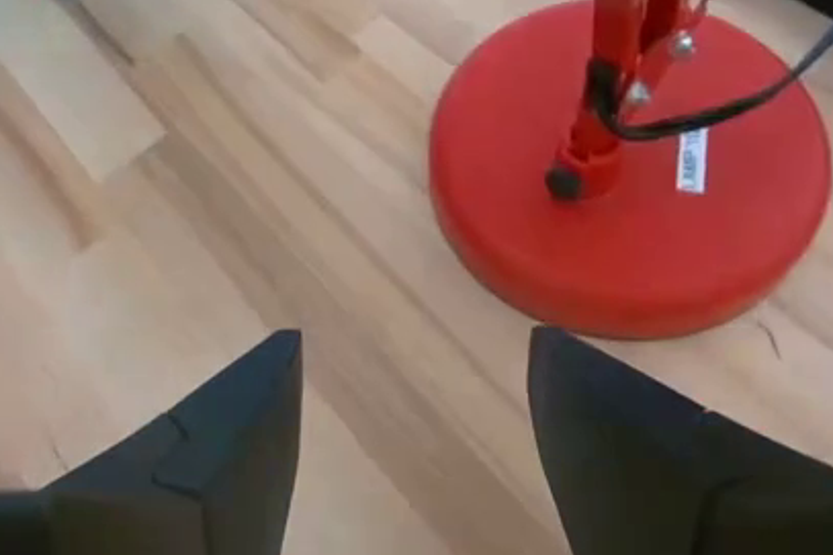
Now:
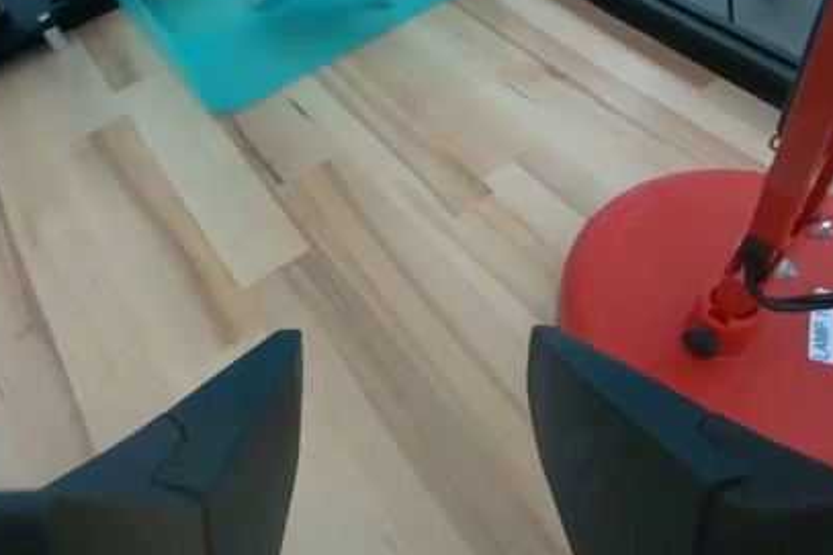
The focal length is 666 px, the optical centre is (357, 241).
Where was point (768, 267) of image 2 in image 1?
[619, 93]
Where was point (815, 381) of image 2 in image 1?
[683, 214]
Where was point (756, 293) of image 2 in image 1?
[611, 124]
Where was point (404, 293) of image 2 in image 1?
[269, 170]
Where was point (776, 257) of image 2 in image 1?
[626, 80]
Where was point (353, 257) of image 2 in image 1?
[214, 137]
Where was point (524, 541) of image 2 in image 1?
[399, 408]
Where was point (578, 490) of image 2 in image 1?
on the gripper
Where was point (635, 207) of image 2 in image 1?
[502, 49]
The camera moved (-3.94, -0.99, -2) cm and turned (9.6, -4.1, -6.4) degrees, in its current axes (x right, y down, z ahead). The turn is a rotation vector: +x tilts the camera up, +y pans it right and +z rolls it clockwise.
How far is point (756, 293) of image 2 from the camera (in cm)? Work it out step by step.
Match in image 1: (611, 124)
Lens distortion: small
With the camera's turn undone = (611, 124) rotated by (-9.6, 4.1, 6.4) degrees = (669, 267)
Shift in x = 669 - 756 = -87 px
Pixels from centre = 669 - 357 = 312 px
Depth = (focal length * move right - pixels from centre * move ahead) / shift = (666 * (-3.94) - 312 * (-2)) / (-87) = (-2624.04 - (-624)) / (-87) = -2000.04 / (-87) = 23.0 cm
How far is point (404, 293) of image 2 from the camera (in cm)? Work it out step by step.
Match in image 1: (269, 170)
Lens distortion: small
With the camera's turn undone = (269, 170) rotated by (-9.6, 4.1, 6.4) degrees = (320, 275)
Shift in x = 320 - 404 = -84 px
Pixels from centre = 320 - 357 = -37 px
Depth = (focal length * move right - pixels from centre * move ahead) / shift = (666 * (-3.94) - (-37) * (-2)) / (-84) = (-2624.04 - 74) / (-84) = -2698.04 / (-84) = 32.1 cm
